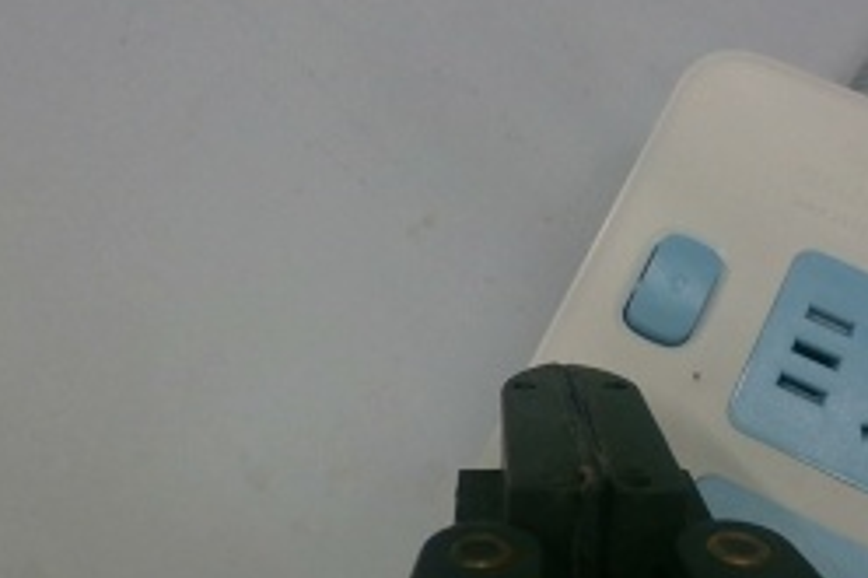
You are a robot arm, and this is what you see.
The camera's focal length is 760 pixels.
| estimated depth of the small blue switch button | 5 inches. |
